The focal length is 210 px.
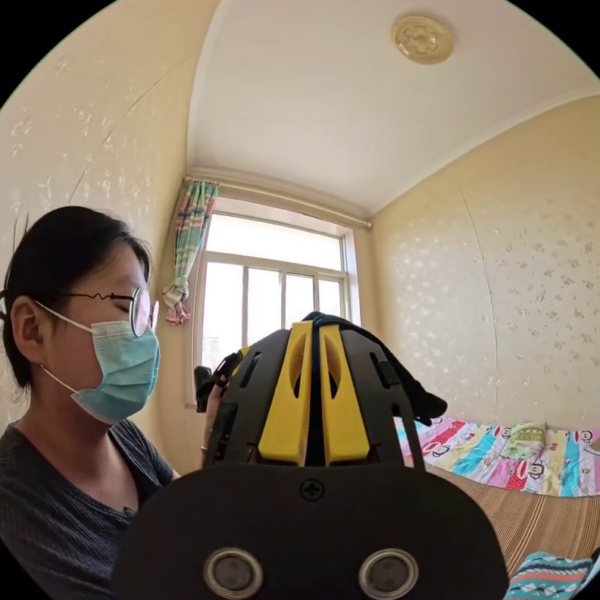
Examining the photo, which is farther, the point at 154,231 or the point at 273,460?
the point at 154,231

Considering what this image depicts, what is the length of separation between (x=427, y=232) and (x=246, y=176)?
211.5 cm

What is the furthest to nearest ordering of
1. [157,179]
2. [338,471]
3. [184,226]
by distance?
1. [184,226]
2. [157,179]
3. [338,471]

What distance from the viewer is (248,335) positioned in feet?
6.942

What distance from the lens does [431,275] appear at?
1.937 metres

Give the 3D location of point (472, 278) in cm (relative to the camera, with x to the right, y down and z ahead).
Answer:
(153.0, -24.0, 151.7)

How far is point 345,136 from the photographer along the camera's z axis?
1.752 meters

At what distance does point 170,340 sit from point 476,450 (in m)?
2.528

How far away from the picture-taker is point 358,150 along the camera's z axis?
1.903 meters

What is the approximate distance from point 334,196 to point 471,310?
2122mm

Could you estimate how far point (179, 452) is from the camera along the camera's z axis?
1.426 metres

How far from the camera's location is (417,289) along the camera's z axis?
6.836 feet

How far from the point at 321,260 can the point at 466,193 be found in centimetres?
187.5

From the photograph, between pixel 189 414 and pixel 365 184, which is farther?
pixel 365 184

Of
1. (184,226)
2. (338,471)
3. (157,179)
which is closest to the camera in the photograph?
(338,471)

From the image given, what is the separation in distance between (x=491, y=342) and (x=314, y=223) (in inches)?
93.55

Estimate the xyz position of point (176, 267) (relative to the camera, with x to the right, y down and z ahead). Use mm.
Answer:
(-1132, -318, 1765)

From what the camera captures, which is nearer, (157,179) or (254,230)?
(157,179)

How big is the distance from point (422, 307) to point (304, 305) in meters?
1.331

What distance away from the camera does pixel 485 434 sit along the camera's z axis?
960 millimetres

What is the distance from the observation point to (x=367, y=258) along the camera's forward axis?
2.770m

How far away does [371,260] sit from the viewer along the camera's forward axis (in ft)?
9.139

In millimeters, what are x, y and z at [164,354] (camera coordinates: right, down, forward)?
(-1207, 444, 1625)
